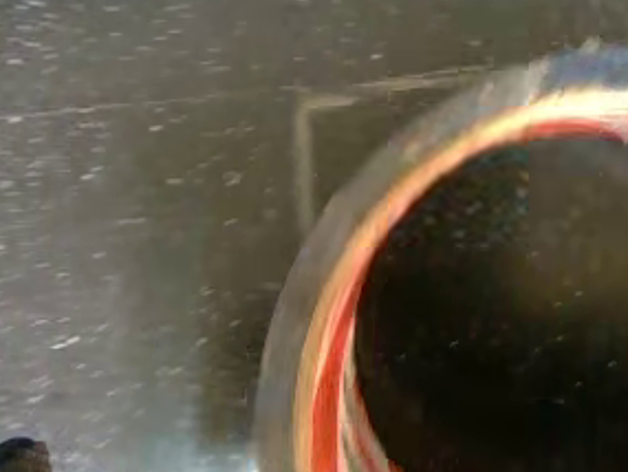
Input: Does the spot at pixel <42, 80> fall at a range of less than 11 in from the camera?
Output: Yes.
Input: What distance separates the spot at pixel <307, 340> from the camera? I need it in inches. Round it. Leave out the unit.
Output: 3
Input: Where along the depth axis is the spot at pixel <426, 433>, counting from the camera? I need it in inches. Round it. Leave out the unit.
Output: 5
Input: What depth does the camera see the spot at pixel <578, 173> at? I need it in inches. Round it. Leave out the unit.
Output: 5
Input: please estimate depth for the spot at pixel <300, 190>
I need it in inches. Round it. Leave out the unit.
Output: 6
